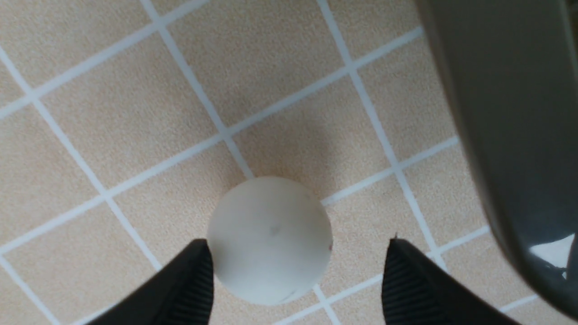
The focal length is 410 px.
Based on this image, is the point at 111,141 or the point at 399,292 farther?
the point at 111,141

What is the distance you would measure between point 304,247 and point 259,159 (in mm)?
41

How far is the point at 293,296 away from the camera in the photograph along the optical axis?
11.5cm

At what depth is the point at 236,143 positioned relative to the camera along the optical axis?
0.136 metres

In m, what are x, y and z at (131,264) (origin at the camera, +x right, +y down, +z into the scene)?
(-0.057, 0.035, 0.147)

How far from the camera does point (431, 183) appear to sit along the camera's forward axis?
143mm

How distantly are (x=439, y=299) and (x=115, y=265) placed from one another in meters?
0.114

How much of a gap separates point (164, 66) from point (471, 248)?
0.125m

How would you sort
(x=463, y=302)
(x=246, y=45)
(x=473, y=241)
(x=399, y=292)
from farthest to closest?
(x=473, y=241) → (x=246, y=45) → (x=399, y=292) → (x=463, y=302)

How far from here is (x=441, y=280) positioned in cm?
9.1

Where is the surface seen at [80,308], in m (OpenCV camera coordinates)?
(-0.078, 0.052, 0.152)

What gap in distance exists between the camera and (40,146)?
0.435 ft

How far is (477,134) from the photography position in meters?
0.136

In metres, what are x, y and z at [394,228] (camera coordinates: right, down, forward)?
(0.038, 0.022, 0.148)

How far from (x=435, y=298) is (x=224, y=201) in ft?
0.205

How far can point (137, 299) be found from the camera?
8.3 centimetres

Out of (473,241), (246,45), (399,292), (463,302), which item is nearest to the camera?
(463,302)

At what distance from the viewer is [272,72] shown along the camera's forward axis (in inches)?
5.08

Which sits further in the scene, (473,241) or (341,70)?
(473,241)

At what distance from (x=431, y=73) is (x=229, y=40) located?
6.4cm

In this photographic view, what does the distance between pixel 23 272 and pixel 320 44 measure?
131mm

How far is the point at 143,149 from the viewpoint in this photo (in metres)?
0.135

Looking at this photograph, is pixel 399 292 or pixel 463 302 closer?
pixel 463 302
